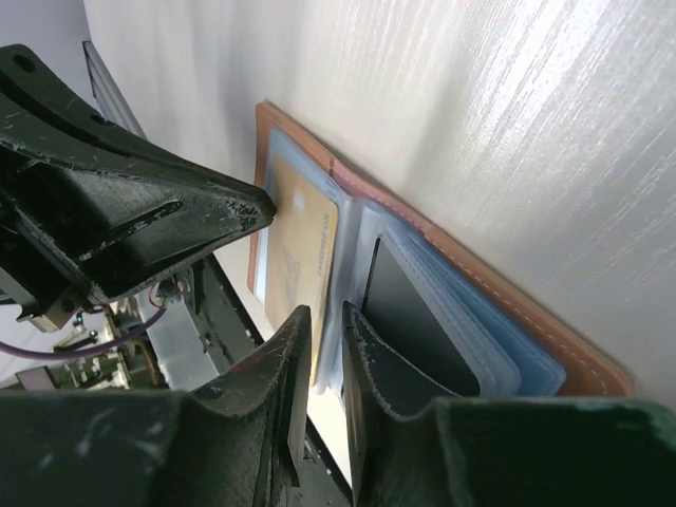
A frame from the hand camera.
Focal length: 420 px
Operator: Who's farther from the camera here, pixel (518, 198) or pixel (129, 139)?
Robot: Pixel (129, 139) is the farther one.
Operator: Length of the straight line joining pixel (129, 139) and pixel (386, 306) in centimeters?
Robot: About 13 centimeters, straight-line.
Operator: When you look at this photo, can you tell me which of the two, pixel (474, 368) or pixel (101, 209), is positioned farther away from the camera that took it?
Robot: Farther: pixel (101, 209)
